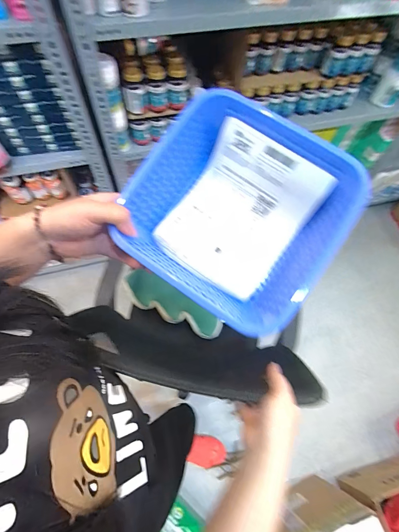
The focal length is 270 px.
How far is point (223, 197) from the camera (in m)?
0.286
